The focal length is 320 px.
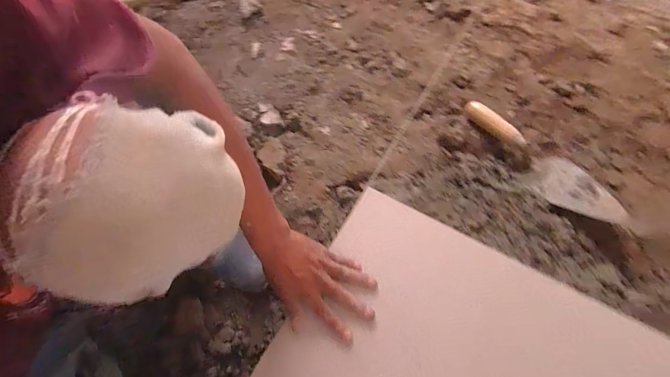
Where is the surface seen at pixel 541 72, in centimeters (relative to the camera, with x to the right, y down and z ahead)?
(45.6, -25.6, 71.0)

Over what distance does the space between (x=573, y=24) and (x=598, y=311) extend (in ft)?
2.22

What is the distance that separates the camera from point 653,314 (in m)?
0.45

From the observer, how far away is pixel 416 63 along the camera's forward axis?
0.70 m

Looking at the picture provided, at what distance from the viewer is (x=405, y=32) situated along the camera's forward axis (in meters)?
0.76

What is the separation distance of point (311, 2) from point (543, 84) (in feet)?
1.89

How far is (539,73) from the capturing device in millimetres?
709

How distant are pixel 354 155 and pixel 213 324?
1.232 feet

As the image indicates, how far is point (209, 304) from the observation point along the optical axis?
0.51 metres

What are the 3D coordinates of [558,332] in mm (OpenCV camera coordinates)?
(302, 194, 435)

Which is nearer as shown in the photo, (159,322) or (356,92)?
(159,322)

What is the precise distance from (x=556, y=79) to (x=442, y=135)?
0.30 metres

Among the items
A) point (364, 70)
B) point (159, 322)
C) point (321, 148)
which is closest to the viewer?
point (159, 322)

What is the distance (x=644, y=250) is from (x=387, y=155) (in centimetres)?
44.9

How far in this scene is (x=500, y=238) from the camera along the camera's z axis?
0.51 metres

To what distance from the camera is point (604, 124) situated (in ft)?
2.10

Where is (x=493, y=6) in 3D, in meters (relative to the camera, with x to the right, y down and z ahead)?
(0.390, -0.450, 0.794)

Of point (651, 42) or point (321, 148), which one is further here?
point (651, 42)

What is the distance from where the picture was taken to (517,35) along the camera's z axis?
75.3 centimetres

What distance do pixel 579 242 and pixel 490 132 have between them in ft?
0.80

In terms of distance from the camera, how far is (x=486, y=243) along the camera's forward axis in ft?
1.63

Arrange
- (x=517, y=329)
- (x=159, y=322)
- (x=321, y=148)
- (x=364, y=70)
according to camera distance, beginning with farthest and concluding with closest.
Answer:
(x=364, y=70), (x=321, y=148), (x=159, y=322), (x=517, y=329)
